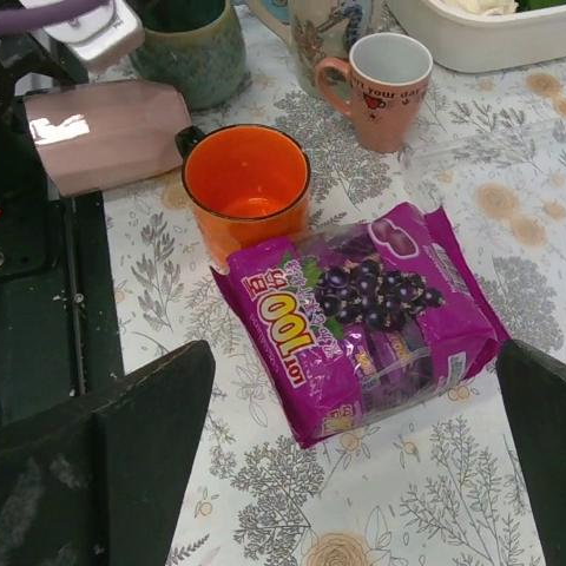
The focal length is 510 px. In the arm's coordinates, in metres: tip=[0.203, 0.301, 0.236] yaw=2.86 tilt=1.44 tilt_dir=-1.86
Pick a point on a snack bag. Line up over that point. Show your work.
Snack bag: pixel (357, 301)
Spot straight below the gripper: (330, 495)
Error right in the image ≈ 0.012 m
Error up in the image ≈ 0.102 m
Image right, in the arm's axes = (cos(yaw), sin(yaw)) = (cos(2.86), sin(2.86)) = (-0.961, 0.278)
Image up, in the arm's axes = (-sin(yaw), cos(yaw)) = (-0.278, -0.961)
Move = error right · image right + error up · image up = 0.012 · (-0.961, 0.278) + 0.102 · (-0.278, -0.961) = (-0.040, -0.095) m
Goal = tip + move = (0.203, 0.301) + (-0.040, -0.095) = (0.163, 0.206) m
Distance to move = √((-0.040)² + (-0.095)²) = 0.103 m
Lined up before moving (within 0.02 m)? 0.103 ≥ 0.02, so no
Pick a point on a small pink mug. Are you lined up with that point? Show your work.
Small pink mug: pixel (379, 93)
Spot straight below the gripper: (330, 495)
Error right in the image ≈ 0.027 m
Error up in the image ≈ 0.290 m
Image right, in the arm's axes = (cos(yaw), sin(yaw)) = (cos(2.86), sin(2.86)) = (-0.961, 0.278)
Image up, in the arm's axes = (-sin(yaw), cos(yaw)) = (-0.278, -0.961)
Move = error right · image right + error up · image up = 0.027 · (-0.961, 0.278) + 0.290 · (-0.278, -0.961) = (-0.107, -0.271) m
Goal = tip + move = (0.203, 0.301) + (-0.107, -0.271) = (0.096, 0.030) m
Distance to move = √((-0.107)² + (-0.271)²) = 0.291 m
Lined up (within 0.02 m)? 0.291 ≥ 0.02, so no
